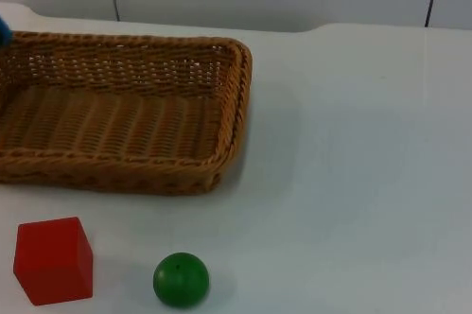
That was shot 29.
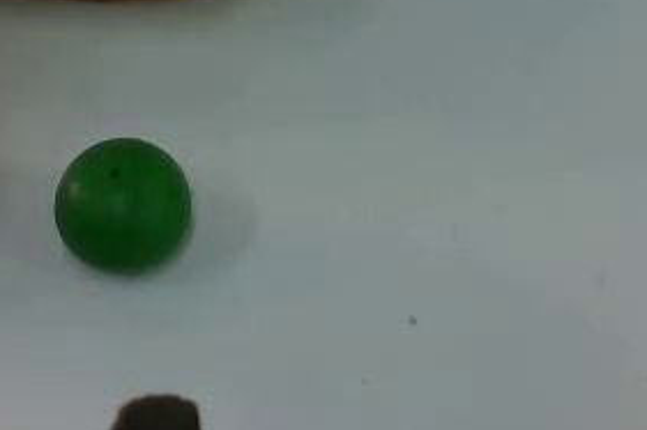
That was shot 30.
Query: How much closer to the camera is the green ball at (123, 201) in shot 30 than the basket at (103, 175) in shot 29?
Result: 7.7 centimetres
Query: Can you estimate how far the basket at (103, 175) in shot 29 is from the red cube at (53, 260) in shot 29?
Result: 11.0 centimetres
